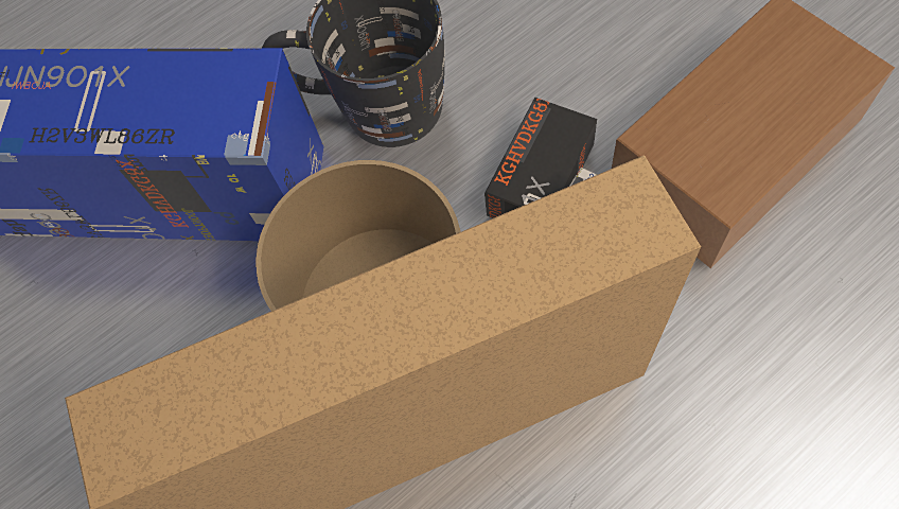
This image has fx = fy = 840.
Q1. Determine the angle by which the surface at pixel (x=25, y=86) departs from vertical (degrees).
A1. 90

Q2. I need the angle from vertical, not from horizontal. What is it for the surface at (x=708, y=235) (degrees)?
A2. 0

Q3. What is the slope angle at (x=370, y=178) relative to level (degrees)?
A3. 89

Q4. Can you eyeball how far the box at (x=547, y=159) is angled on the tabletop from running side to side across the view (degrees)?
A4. 64

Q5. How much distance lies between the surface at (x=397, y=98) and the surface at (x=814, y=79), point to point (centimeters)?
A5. 23

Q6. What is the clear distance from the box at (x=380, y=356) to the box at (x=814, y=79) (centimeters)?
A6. 6

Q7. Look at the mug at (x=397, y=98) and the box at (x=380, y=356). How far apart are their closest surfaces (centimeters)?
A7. 14

